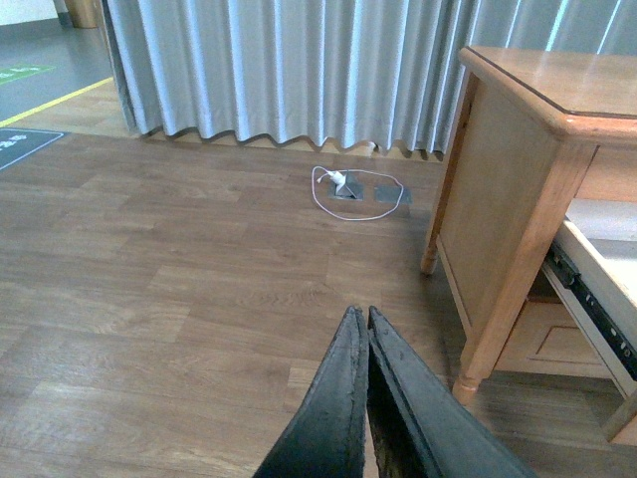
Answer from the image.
**what's the gap in depth from point (391, 391) to point (504, 189)
Answer in centimetres.**
46.4 centimeters

**Tell me how far into the scene point (316, 146) sits, measured from the camera. Answer in centimetres.**
165.7 centimeters

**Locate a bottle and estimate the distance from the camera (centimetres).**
I can't see the bottle here.

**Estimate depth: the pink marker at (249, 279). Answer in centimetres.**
I'd need a view that shows the pink marker, and this one doesn't.

**Can the camera see the nightstand right now? True or false?**
True

